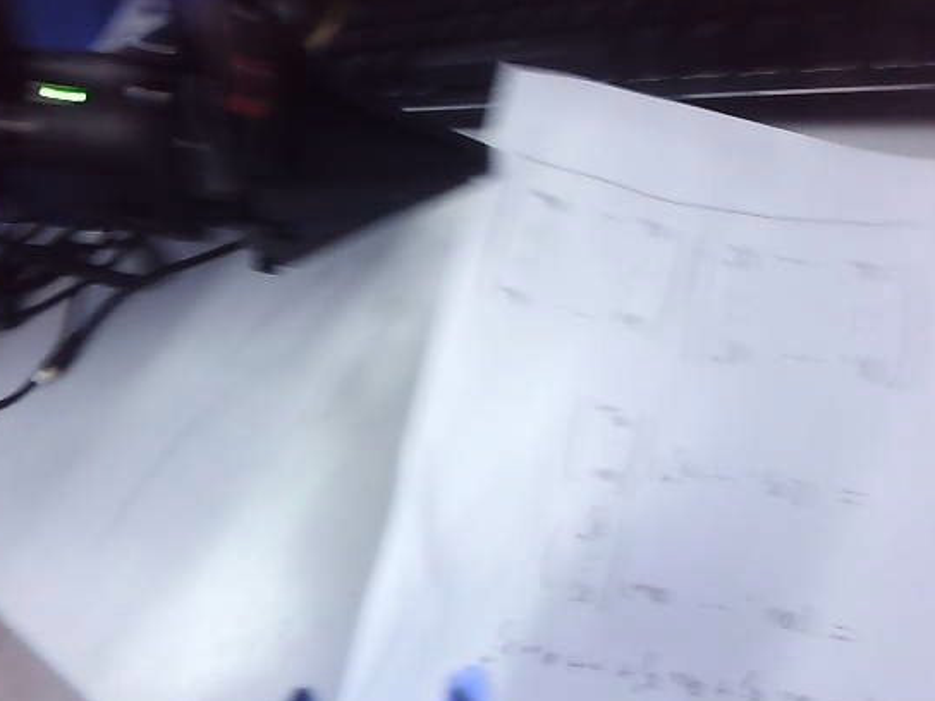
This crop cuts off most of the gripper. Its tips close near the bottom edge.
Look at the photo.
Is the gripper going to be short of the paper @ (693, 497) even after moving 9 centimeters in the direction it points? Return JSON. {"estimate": true}
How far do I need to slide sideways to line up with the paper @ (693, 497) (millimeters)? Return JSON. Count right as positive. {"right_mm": 89}
